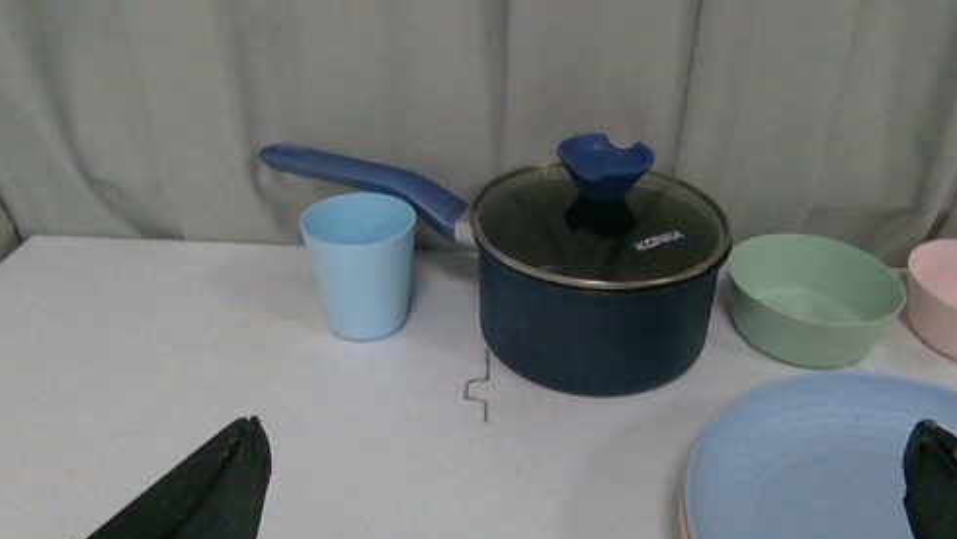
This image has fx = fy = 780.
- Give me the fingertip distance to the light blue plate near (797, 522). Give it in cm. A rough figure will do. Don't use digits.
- thirty-five centimetres
